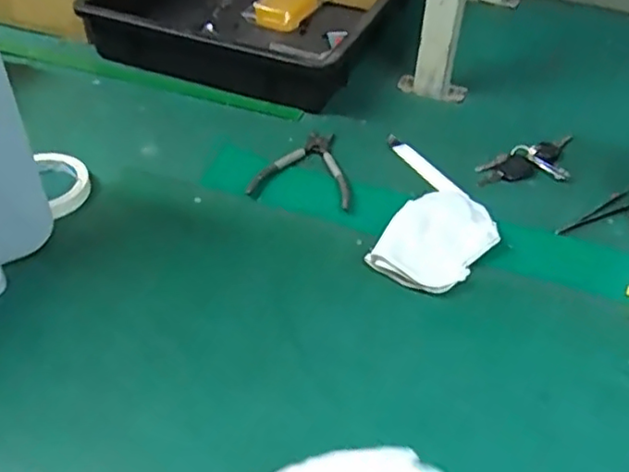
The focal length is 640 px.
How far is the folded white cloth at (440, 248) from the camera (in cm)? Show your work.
Edge pixels: (472, 199), (396, 282)
Real size across the line of sight ~ 10.7 cm
Apparent size = sqrt((472 - 396)**2 + (282 - 199)**2) = 113 px
Distance from the camera = focal length * real size / apparent size = 640 * 10.7 / 113 = 60.6 cm
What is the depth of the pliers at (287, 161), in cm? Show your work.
Edge pixels: (245, 190), (351, 190)
Real size across the line of sight ~ 11.8 cm
Apparent size = 351 - 245 = 106 px
Distance from the camera = focal length * real size / apparent size = 640 * 11.8 / 106 = 71.2 cm
